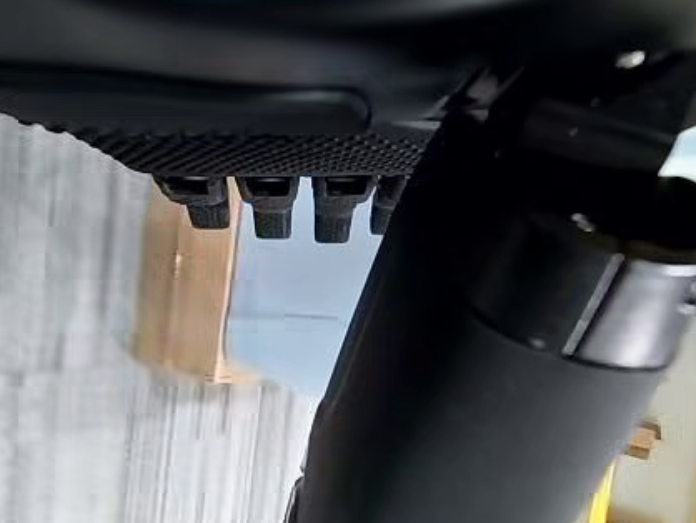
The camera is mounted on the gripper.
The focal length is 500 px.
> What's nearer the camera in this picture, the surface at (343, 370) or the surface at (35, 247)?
the surface at (343, 370)
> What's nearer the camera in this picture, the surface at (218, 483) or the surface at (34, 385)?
the surface at (34, 385)
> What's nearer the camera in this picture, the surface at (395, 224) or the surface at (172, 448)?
the surface at (395, 224)
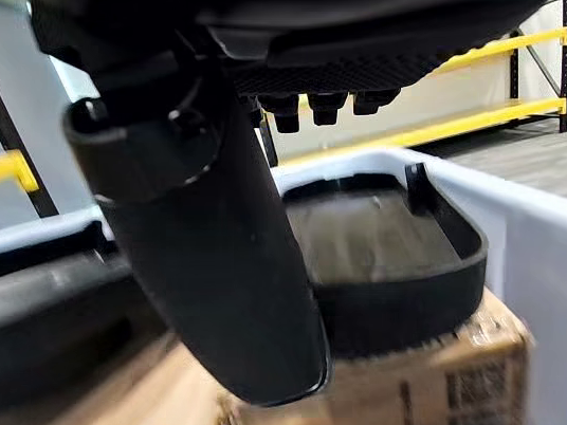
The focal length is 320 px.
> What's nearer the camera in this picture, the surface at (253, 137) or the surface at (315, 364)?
the surface at (253, 137)
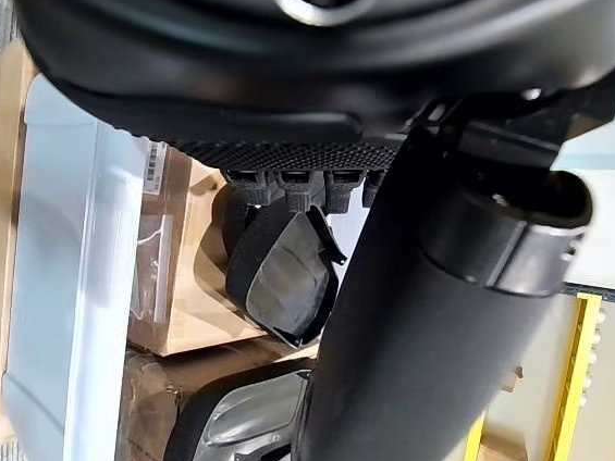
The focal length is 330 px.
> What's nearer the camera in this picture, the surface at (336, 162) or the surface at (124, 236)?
the surface at (336, 162)
